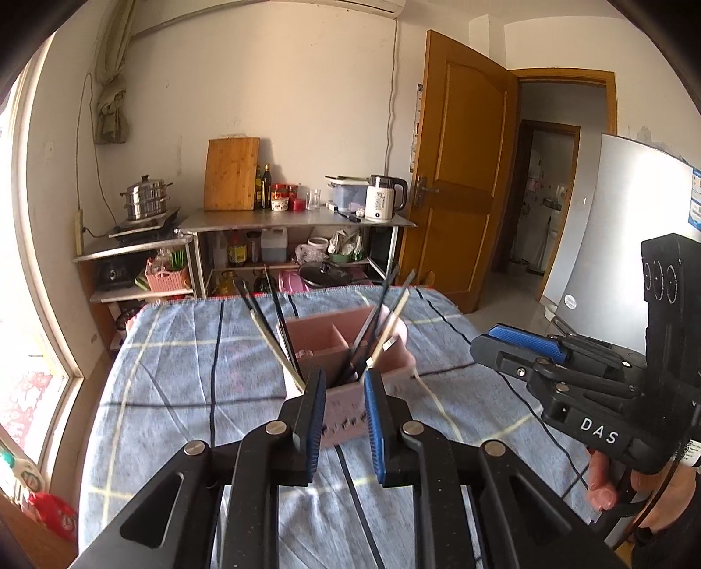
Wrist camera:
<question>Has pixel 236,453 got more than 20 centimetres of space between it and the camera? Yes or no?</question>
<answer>no</answer>
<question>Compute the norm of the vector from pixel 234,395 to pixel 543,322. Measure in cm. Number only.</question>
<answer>267</answer>
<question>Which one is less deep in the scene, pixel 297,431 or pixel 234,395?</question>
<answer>pixel 297,431</answer>
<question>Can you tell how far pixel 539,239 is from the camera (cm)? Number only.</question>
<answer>306</answer>
